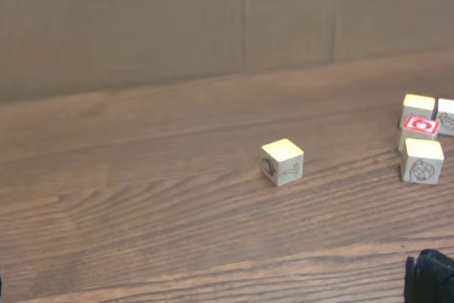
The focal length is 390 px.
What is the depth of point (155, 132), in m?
0.488
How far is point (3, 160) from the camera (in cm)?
46.0
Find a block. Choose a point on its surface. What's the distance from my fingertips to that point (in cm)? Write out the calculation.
Where the fingertips would meet: at (195, 271), depth ≈ 9.5 cm
Block: at (282, 154), depth ≈ 37.4 cm
Forward = object depth - fingertip depth = 37.4 - 9.5 = 27.9 cm
Right of the fingertips ≈ 8.0 cm
Down from the fingertips ≈ -1.3 cm
Distance = sqrt(forward^2 + right^2 + down^2) = sqrt(27.9^2 + 8.0^2 + (-1.3)^2) = 29.1 cm
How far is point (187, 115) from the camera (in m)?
0.520
